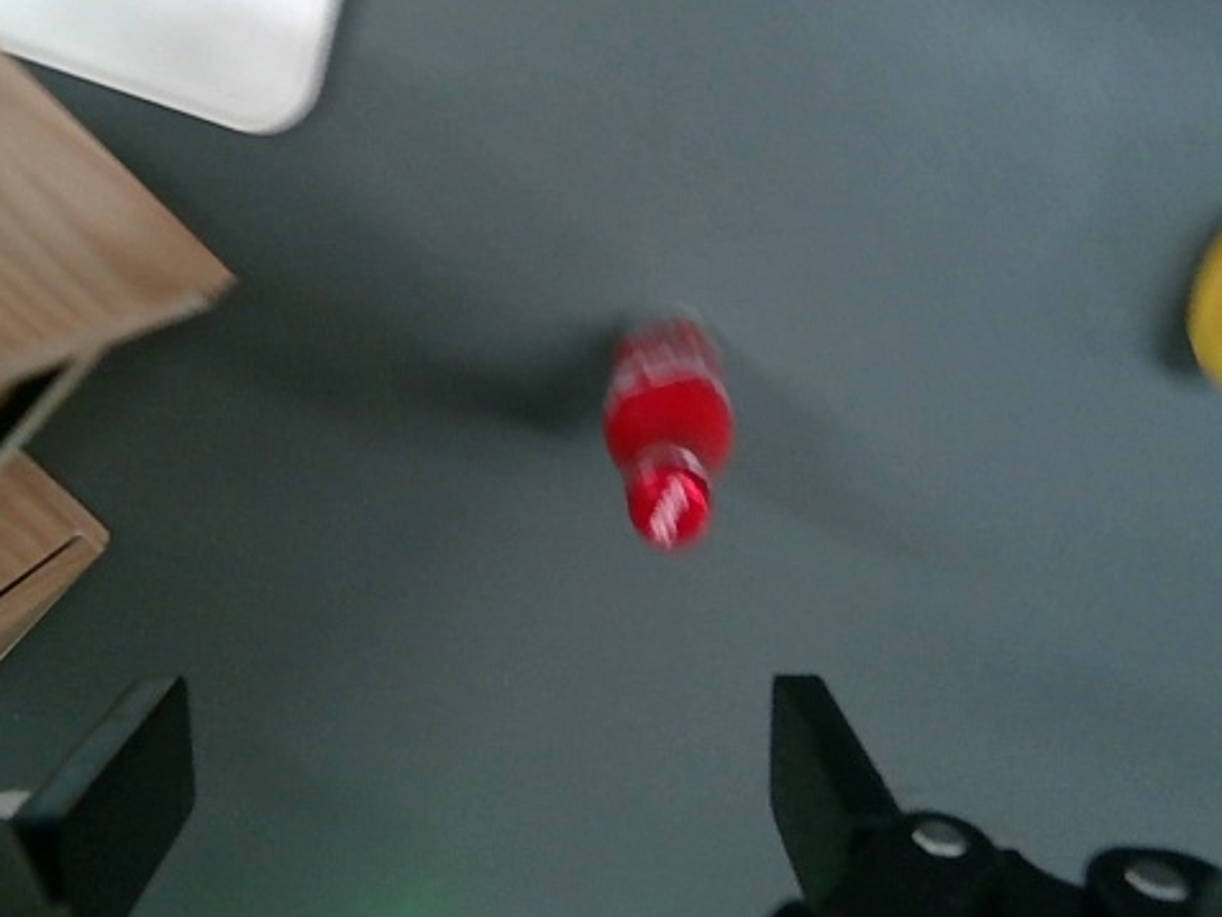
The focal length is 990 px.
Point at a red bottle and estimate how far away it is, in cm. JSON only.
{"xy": [669, 426], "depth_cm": 37.1}
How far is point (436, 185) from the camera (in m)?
0.501
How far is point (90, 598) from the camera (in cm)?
59.6
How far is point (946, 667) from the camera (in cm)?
54.4
